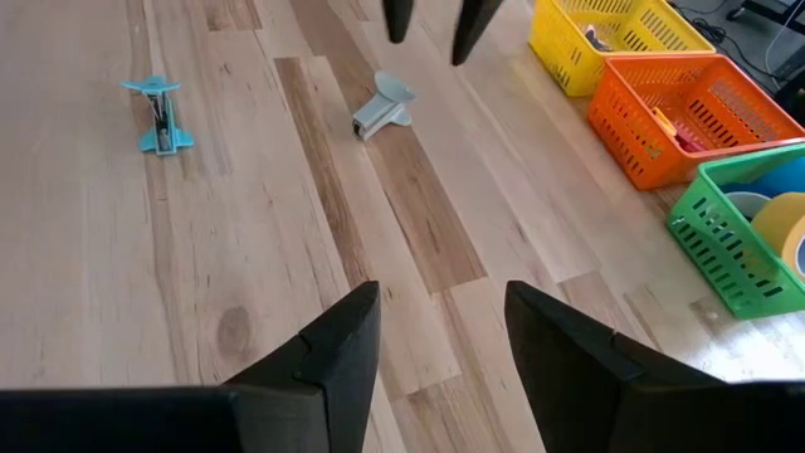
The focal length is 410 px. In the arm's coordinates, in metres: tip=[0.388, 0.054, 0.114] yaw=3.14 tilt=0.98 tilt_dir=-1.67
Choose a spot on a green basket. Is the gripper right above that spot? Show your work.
Green basket: pixel (759, 287)
Where the gripper would land: (395, 398)
Offset right in the picture ~ 0.237 m
Offset up in the picture ~ 0.072 m
Picture right, in the arm's axes = (cos(yaw), sin(yaw)) = (cos(3.14), sin(3.14)) = (-1.000, 0.002)
Picture up, in the arm's axes = (-sin(yaw), cos(yaw)) = (-0.002, -1.000)
Move = offset right * picture right + offset up * picture up = 0.237 * (-1.000, 0.002) + 0.072 * (-0.002, -1.000) = (-0.237, -0.072) m
Goal = tip + move = (0.388, 0.054) + (-0.237, -0.072) = (0.151, -0.018) m
Length of the move = sqrt((-0.237)**2 + (-0.072)**2) = 0.248 m
Lined up (within 0.02 m)? 0.248 >= 0.02, so no
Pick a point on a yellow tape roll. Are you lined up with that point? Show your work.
Yellow tape roll: pixel (777, 224)
Where the gripper would land: (395, 398)
Offset right in the picture ~ 0.232 m
Offset up in the picture ~ 0.099 m
Picture right, in the arm's axes = (cos(yaw), sin(yaw)) = (cos(3.14), sin(3.14)) = (-1.000, 0.002)
Picture up, in the arm's axes = (-sin(yaw), cos(yaw)) = (-0.002, -1.000)
Move = offset right * picture right + offset up * picture up = 0.232 * (-1.000, 0.002) + 0.099 * (-0.002, -1.000) = (-0.232, -0.099) m
Goal = tip + move = (0.388, 0.054) + (-0.232, -0.099) = (0.156, -0.045) m
Length of the move = sqrt((-0.232)**2 + (-0.099)**2) = 0.252 m
Lined up (within 0.02 m)? 0.252 >= 0.02, so no
